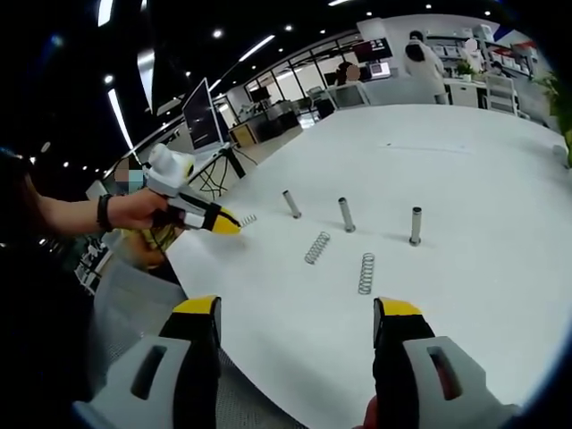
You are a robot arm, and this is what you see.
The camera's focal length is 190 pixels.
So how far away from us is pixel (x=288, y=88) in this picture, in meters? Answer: The camera is 4.850m from pixel (x=288, y=88).
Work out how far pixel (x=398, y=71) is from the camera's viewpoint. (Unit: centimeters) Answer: Depth: 225.7cm.
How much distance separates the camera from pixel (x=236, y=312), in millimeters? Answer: It's roughly 247mm from the lens.
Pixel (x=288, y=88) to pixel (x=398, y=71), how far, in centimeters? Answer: That's roughly 356.9cm.
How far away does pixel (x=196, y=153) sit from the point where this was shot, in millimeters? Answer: Roughly 742mm from the viewpoint.
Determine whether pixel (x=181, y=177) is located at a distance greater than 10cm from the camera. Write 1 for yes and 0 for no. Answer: 1
